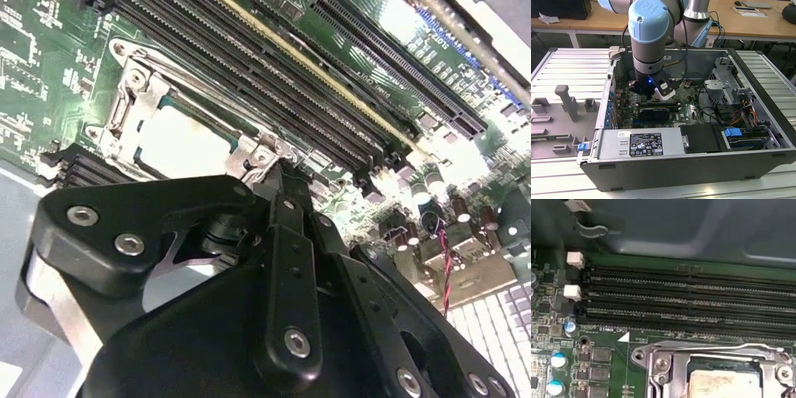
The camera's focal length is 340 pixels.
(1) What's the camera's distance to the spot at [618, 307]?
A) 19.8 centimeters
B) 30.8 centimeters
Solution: A) 19.8 centimeters
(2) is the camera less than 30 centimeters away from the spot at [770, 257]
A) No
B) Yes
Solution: B) Yes
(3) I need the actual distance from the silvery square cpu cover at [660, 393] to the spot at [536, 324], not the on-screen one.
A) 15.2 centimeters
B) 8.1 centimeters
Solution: B) 8.1 centimeters
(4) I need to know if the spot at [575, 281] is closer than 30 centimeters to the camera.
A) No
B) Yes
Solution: B) Yes
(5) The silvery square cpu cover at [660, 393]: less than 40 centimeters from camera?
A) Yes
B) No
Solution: A) Yes
